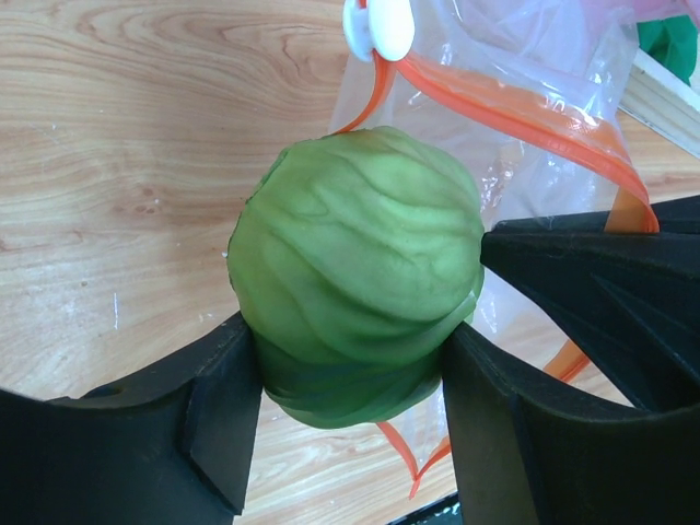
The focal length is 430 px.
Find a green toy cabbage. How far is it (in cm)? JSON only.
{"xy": [356, 272], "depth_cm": 10.4}
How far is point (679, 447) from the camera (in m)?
0.043
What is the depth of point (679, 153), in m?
0.494
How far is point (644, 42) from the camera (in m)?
0.383
